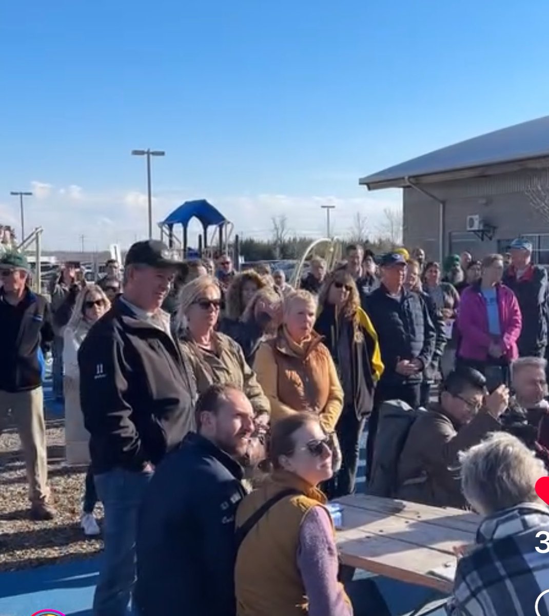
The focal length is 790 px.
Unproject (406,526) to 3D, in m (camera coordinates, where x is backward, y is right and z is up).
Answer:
(-3.43, 0.57, -0.95)

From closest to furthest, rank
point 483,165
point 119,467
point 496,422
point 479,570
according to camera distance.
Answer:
point 479,570 → point 119,467 → point 496,422 → point 483,165

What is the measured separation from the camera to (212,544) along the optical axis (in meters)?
2.55

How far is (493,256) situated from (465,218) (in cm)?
1705

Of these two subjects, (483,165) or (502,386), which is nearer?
(502,386)

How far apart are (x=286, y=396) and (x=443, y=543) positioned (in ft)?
5.64

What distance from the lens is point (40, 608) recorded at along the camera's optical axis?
420 centimetres

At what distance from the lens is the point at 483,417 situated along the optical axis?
161 inches

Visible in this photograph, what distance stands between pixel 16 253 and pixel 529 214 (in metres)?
18.0

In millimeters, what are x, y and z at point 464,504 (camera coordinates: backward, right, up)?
(-4105, 992, -1029)

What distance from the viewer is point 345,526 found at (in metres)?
3.44

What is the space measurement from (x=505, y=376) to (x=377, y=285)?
5.83ft

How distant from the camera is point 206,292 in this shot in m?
3.94

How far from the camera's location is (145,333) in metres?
3.29

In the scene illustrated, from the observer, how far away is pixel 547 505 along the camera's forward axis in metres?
2.22

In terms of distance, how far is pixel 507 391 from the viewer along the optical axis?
446 cm

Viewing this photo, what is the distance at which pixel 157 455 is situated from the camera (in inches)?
127

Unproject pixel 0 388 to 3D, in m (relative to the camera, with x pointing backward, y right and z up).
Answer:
(-5.52, -1.93, -0.57)

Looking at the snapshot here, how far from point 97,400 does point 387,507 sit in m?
1.48

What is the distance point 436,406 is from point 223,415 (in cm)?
205

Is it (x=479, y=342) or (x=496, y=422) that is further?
(x=479, y=342)

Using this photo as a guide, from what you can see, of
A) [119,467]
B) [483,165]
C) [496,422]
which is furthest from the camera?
[483,165]

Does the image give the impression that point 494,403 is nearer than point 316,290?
Yes
